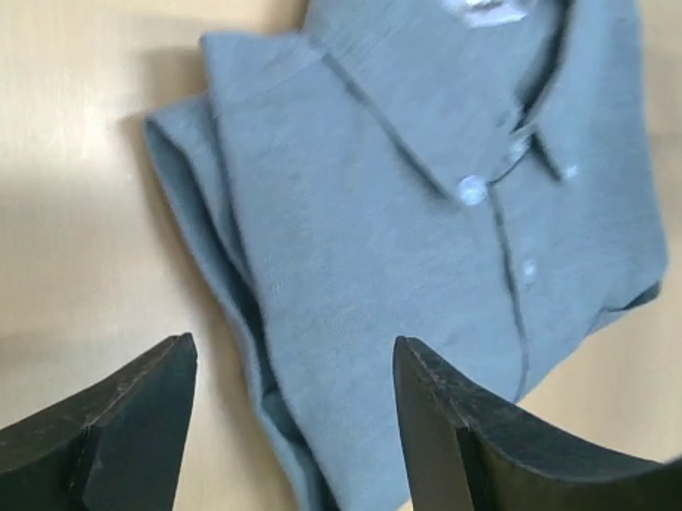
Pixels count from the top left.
**Question:** I want to know how far pixel (150, 456) is from the camera. No need to be exact.
**Answer:** 5 inches

**Question:** I want to know how far pixel (189, 98) is from the camera. No need to be exact.
**Answer:** 8 inches

**Question:** I want to know how far pixel (286, 315) is from the camera. No need to be exact.
**Answer:** 8 inches

**Question:** I want to know how far pixel (130, 306) is from the camera. No need to be exact.
**Answer:** 8 inches

**Question:** I want to know how far pixel (651, 367) is from the camera. No need to be exact.
**Answer:** 18 inches

**Question:** I want to know how far pixel (669, 326) is from the camera. No need to be exact.
**Answer:** 19 inches

**Question:** Please report the distance between the lens and pixel (636, 85). No need to be exact.
**Answer:** 13 inches

